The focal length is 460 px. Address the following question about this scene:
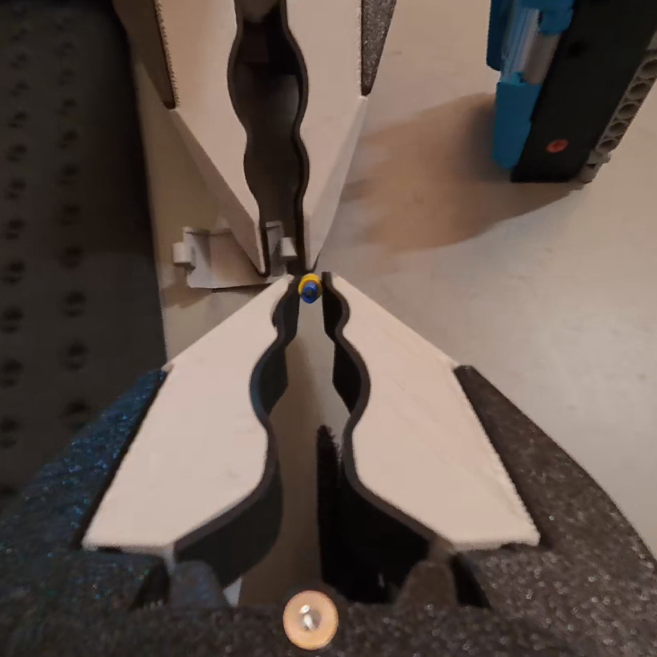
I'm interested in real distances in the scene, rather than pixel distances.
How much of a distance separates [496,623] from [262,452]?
1.59 inches

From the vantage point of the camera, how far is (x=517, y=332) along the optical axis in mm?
172

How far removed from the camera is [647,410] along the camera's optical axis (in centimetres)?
15.7

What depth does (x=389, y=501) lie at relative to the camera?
69 millimetres

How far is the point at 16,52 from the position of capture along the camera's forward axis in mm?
230

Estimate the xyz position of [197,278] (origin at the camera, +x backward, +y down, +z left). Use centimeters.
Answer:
(-19.0, -2.1, 5.4)

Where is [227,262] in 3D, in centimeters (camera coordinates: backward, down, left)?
(-19.2, -2.8, 4.3)

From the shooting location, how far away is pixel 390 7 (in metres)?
0.148

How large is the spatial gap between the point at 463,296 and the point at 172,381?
0.124 m

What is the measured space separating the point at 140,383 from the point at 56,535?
0.033m

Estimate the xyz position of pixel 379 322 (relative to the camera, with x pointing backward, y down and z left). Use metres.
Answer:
(-0.109, -0.001, -0.012)

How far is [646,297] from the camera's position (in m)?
0.173

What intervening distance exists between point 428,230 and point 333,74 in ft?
0.236

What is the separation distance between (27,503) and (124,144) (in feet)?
0.615

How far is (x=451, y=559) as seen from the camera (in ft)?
0.206

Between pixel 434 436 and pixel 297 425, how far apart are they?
0.300 feet

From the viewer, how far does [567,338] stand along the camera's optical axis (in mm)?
170

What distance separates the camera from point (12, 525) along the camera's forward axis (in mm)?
65
